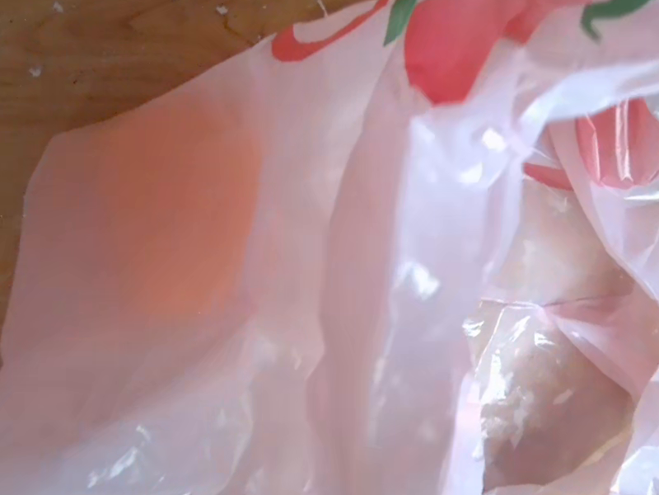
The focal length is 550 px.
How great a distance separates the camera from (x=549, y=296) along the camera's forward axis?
28.4 centimetres

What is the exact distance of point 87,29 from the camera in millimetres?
271

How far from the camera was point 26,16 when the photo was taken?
10.51 inches

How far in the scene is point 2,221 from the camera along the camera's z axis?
0.848 feet

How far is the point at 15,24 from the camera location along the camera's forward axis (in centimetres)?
26.6

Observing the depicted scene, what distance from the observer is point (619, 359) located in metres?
0.270

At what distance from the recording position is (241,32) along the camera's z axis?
0.928ft

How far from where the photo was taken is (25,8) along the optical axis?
10.51 inches

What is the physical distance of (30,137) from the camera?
0.263 meters
